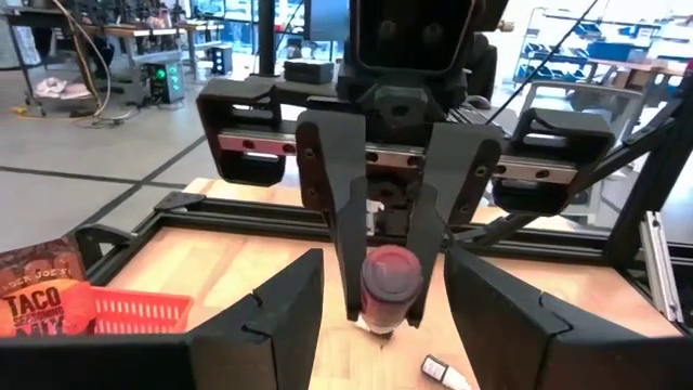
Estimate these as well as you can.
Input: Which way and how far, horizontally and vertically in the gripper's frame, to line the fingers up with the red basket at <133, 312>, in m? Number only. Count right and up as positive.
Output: [-0.222, -0.166]
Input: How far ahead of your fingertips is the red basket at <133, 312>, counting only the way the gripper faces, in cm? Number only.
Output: 18.5
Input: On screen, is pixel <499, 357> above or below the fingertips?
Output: below
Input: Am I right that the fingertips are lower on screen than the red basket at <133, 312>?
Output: no
